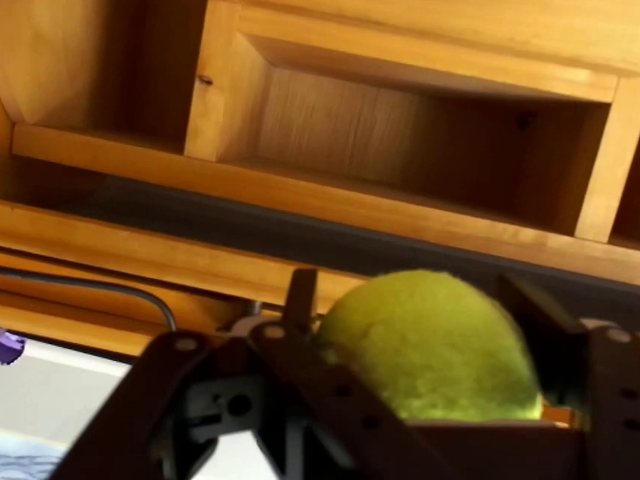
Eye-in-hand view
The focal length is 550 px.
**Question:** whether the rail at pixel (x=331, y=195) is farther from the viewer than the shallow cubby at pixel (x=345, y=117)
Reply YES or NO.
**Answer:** NO

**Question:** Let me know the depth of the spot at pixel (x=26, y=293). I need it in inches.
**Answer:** That's 11.0 in.

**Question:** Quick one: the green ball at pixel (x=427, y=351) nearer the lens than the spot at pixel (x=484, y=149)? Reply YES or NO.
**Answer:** YES

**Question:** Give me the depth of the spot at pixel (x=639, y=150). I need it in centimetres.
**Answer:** 37.8 cm.

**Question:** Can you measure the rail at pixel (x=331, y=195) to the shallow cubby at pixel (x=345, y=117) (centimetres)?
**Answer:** I'd say 14.9 cm.

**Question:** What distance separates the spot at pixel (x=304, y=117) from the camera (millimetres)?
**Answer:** About 423 mm.

